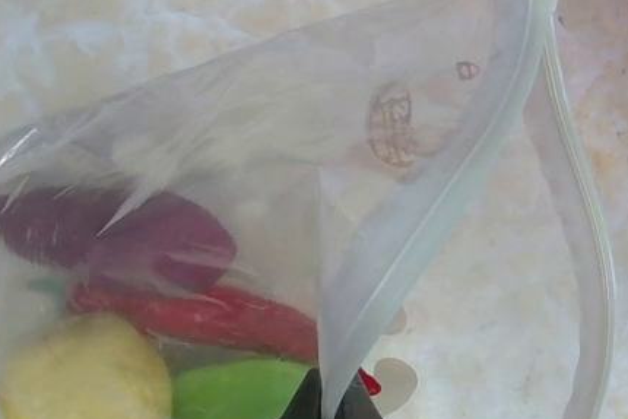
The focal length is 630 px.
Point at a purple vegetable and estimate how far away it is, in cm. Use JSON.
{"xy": [165, 251], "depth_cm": 32.0}
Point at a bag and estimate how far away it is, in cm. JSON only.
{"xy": [205, 175], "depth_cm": 33.6}
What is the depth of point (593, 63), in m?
0.410
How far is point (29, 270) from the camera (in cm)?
31.7
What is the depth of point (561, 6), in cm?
40.5
